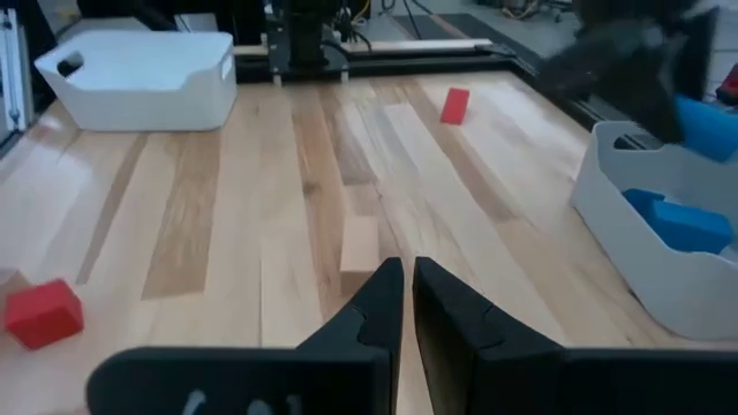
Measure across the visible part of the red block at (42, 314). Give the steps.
Real size ≈ 3.9 cm
Edges: (33, 287), (52, 341)
Size in pixels = sqrt((52 - 33)^2 + (341 - 287)^2) = 57 px
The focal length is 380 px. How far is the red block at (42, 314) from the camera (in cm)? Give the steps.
Depth = focal length * real size / size in pixels = 380 * 3.9 / 57 = 26.0 cm
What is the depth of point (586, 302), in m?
0.30
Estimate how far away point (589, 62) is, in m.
0.22
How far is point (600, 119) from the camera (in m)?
0.52
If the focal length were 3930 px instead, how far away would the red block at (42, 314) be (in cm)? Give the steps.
Depth = focal length * real size / size in pixels = 3930 * 3.9 / 57 = 268.9 cm
